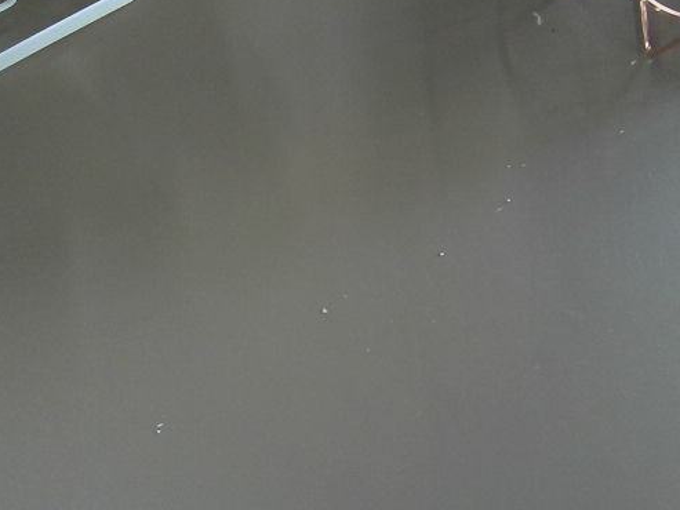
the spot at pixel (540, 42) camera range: 367 mm
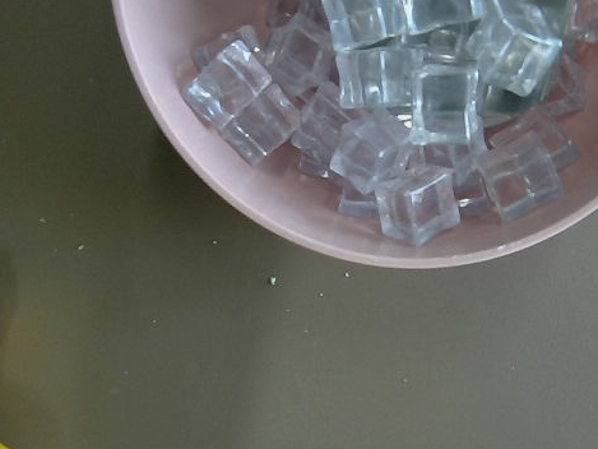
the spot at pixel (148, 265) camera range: 306 mm
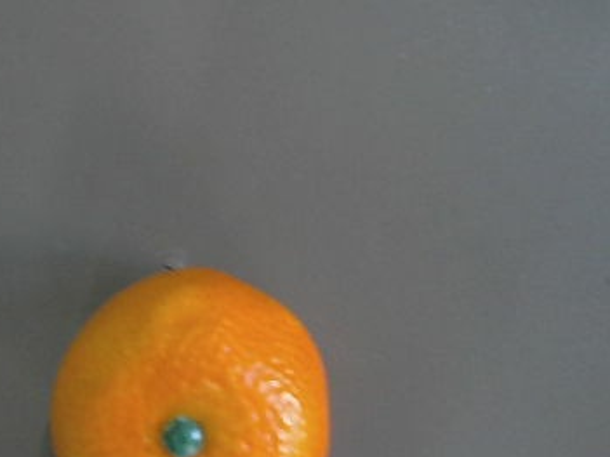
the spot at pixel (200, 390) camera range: 183 mm
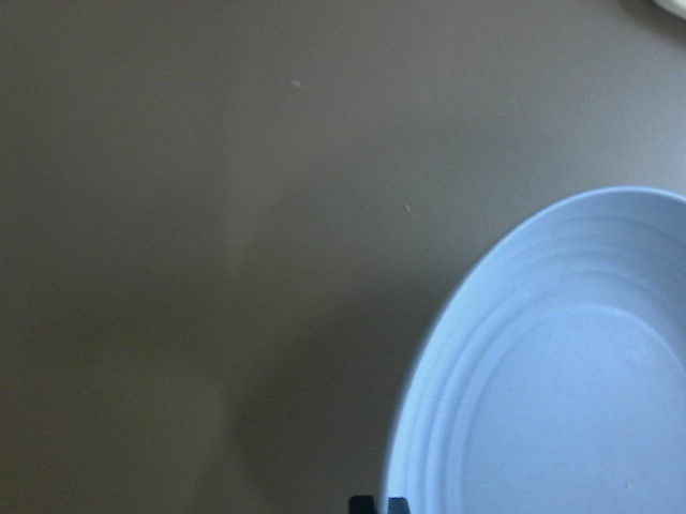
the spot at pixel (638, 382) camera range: 209 mm
